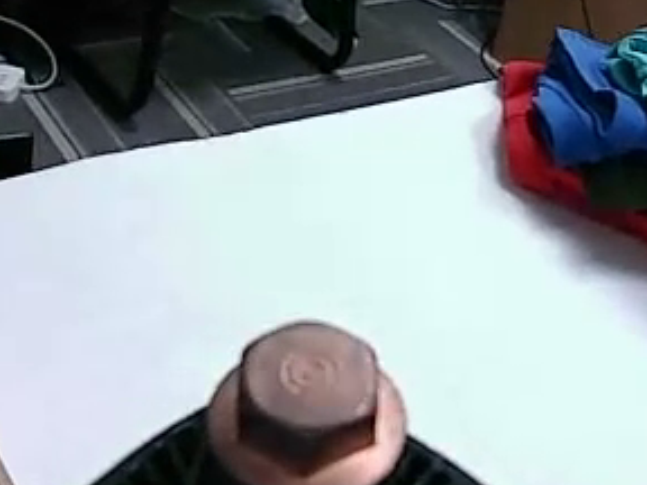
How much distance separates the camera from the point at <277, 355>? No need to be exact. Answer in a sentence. I'd estimate 11 centimetres.
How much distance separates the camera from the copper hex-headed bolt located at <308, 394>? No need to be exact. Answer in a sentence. I'd estimate 11 centimetres.
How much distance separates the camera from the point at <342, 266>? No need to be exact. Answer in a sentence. I'd estimate 44 centimetres.
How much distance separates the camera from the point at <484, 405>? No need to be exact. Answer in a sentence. I'd estimate 39 centimetres.
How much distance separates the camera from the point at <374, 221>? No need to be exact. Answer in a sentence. I'd estimate 47 centimetres.
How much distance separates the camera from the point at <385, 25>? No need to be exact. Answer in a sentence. I'd estimate 220 centimetres.
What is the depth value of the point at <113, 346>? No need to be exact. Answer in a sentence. Its depth is about 39 centimetres.
